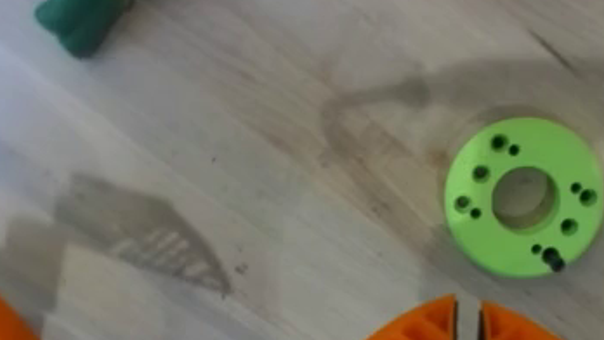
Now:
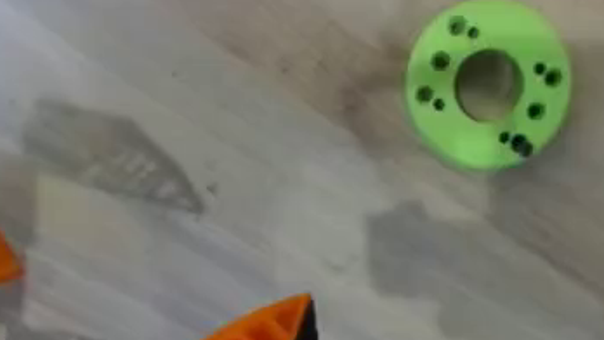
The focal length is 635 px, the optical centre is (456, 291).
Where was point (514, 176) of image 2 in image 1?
[542, 282]
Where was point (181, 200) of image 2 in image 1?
[208, 279]
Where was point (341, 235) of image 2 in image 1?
[364, 324]
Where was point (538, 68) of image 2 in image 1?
[574, 187]
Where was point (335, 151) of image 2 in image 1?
[367, 245]
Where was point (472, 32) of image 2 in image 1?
[513, 149]
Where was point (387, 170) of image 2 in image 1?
[416, 267]
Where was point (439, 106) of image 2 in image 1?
[476, 215]
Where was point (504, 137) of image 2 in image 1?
[536, 249]
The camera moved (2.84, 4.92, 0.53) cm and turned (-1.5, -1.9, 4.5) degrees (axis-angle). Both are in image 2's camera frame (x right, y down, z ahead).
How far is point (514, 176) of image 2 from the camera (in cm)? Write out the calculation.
Match in image 1: (542, 282)
Lens distortion: small
With the camera's turn undone = (542, 282) rotated by (1.5, 1.9, -4.5) degrees = (562, 258)
Shift in y = 258 − 176 = 82 px
Pixels from centre = 258 − 291 = -33 px
Depth = (focal length × move down − pixels from centre × move ahead) ÷ shift = (635 × 4.92 − (-33) × 0.53) ÷ 82 = (3124.2 − (-17.49)) ÷ 82 = 3141.69 ÷ 82 = 38.3 cm
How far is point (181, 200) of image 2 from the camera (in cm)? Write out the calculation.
Match in image 1: (208, 279)
Lens distortion: small
With the camera's turn undone = (208, 279) rotated by (1.5, 1.9, -4.5) degrees = (231, 281)
Shift in y = 281 − 200 = 81 px
Pixels from centre = 281 − 291 = -10 px
Depth = (focal length × move down − pixels from centre × move ahead) ÷ shift = (635 × 4.92 − (-10) × 0.53) ÷ 81 = (3124.2 − (-5.3)) ÷ 81 = 3129.5 ÷ 81 = 38.6 cm
